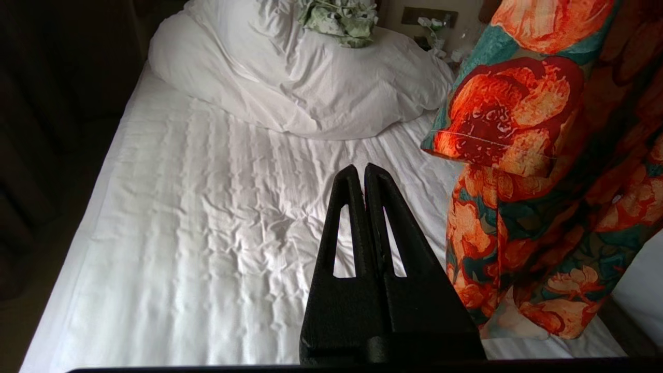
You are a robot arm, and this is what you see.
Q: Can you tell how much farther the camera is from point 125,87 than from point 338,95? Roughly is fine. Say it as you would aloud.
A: Thirty inches
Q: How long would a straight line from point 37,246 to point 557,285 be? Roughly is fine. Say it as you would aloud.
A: Sixty-seven inches
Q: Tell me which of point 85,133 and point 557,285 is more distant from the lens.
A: Point 85,133
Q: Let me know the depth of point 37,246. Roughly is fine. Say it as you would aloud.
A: Fifty-two inches
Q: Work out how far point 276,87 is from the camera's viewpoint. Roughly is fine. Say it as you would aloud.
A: Forty-one inches
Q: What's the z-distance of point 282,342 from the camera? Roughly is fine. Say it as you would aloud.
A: Twenty-five inches
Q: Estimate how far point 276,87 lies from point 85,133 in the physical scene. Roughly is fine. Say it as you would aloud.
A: Fifty-one inches
